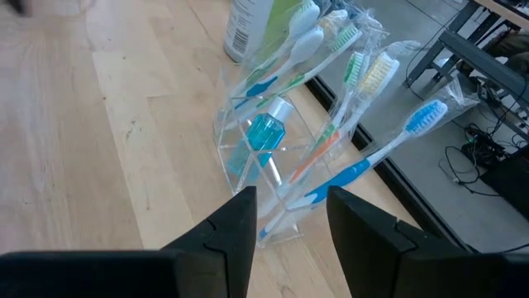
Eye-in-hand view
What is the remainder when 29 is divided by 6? The remainder when 29 is divided by 6 is 5.
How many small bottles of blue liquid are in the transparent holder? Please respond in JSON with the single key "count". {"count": 1}
Can you tell me the distance from the gripper's fingers to the point located at (266, 132)? In millimetres, please. Return JSON. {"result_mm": 165}
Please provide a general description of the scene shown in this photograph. A clear, transparent holder containing several toothbrushes and a small bottle of blue liquid stands on a light wooden surface. The dark fingers of a gripper are visible at the bottom of the view. In the background, a container with a white and green exterior stands near the holder, and cables lie on a grey floor.
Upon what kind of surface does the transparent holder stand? A light wooden surface.
